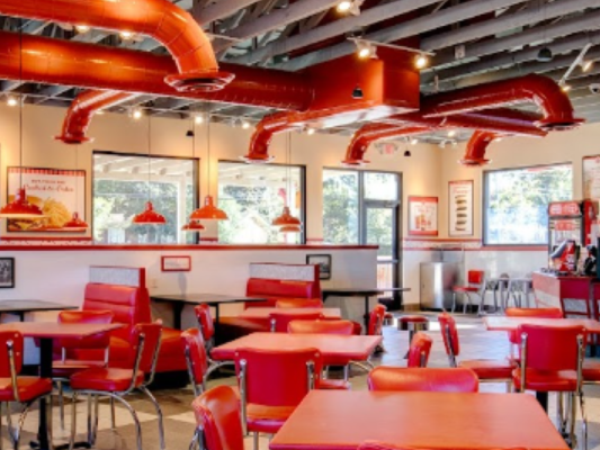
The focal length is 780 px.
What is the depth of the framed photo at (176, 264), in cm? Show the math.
Opposite edges: (160, 263), (191, 263)
Real size ≈ 36.5 cm
Size in pixels = 191 − 160 = 31 px
Depth = focal length × real size ÷ size in pixels = 780 × 36.5 ÷ 31 = 918.4 cm
